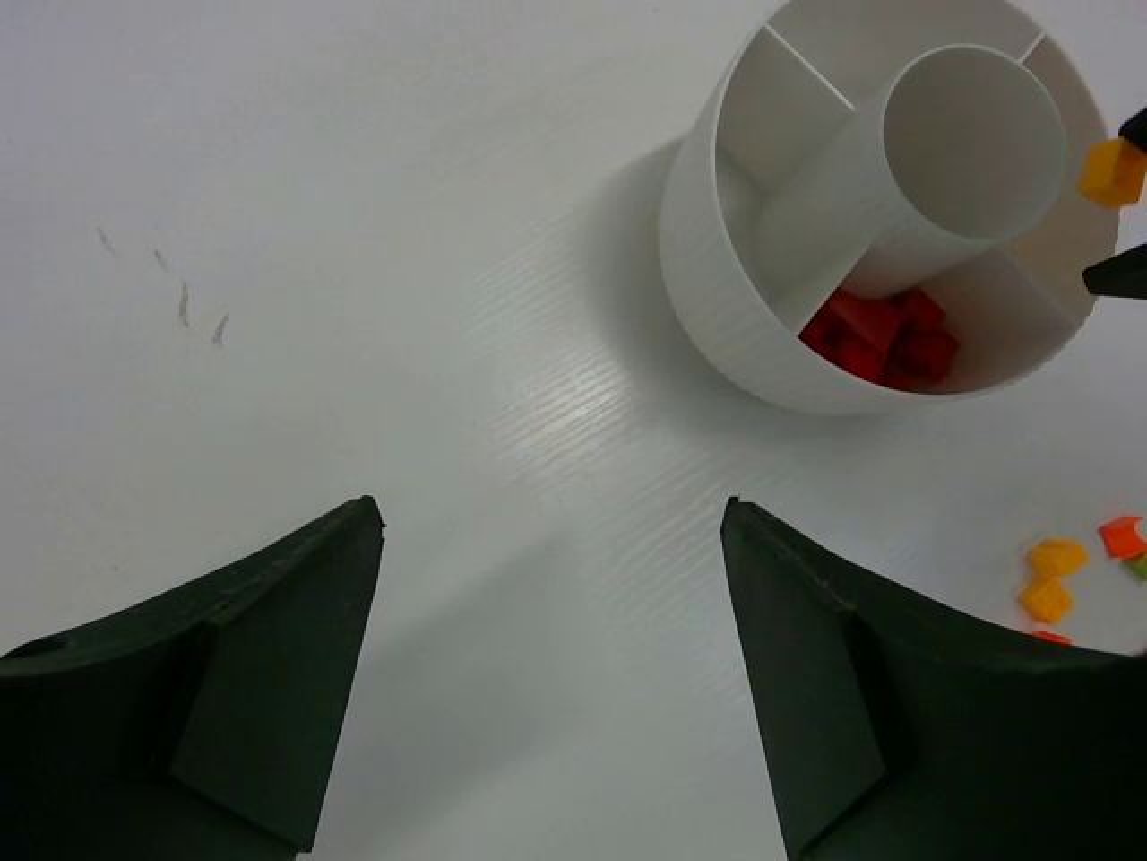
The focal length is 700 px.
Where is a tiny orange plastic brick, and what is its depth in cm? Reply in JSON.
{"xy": [1045, 600], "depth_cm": 32.2}
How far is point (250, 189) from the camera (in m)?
0.288
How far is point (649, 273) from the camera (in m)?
0.312
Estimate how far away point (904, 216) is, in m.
0.207
